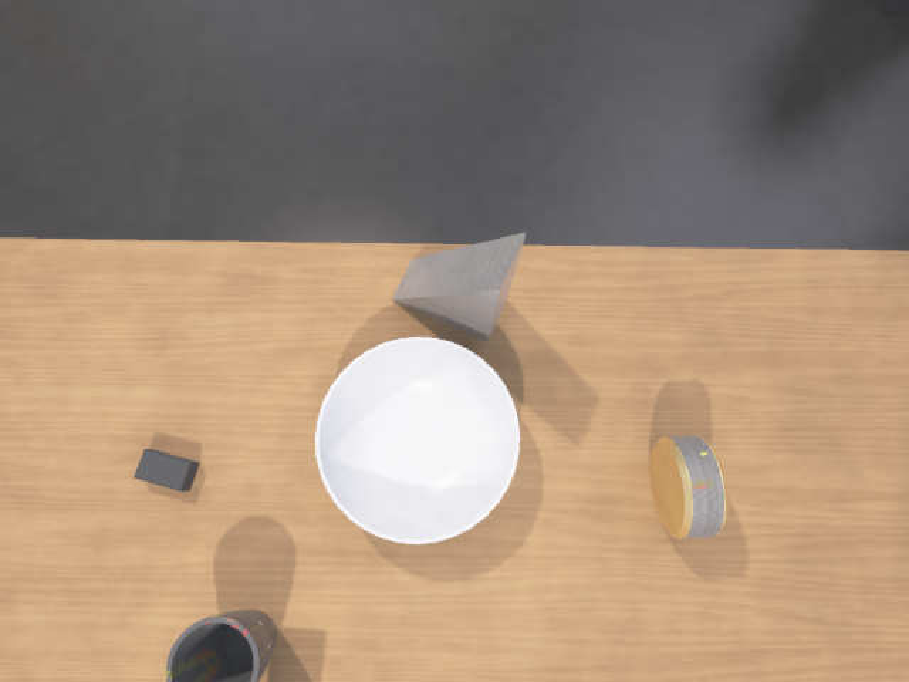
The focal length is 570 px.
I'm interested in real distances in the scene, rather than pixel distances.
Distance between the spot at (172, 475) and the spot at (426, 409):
9.4 in
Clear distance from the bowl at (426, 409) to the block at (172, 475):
5.0 in
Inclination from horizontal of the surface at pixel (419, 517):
49°
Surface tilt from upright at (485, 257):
33°
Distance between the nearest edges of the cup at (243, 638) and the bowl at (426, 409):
4.2 in
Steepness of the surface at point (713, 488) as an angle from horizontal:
2°
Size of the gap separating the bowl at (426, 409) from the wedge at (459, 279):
1.0 in
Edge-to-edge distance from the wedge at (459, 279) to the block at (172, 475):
9.4 in
